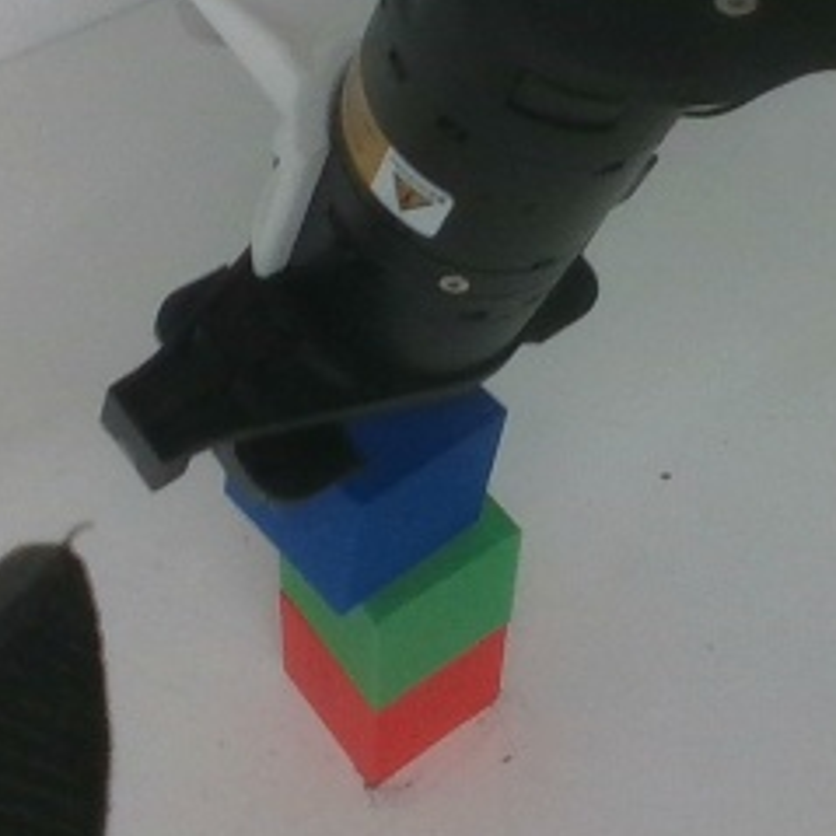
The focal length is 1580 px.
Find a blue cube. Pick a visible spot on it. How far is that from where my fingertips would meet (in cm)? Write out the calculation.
Where the fingertips would meet: pixel (598, 630), depth ≈ 11.9 cm
Blue cube: pixel (365, 533), depth ≈ 39.6 cm
Forward = object depth - fingertip depth = 39.6 - 11.9 = 27.7 cm
Right of the fingertips ≈ -5.0 cm
Down from the fingertips ≈ 4.2 cm
Distance = sqrt(forward^2 + right^2 + down^2) = sqrt(27.7^2 + (-5.0)^2 + 4.2^2) = 28.5 cm
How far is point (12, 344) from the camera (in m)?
0.605
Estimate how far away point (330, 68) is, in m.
0.316
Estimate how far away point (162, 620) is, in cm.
52.8
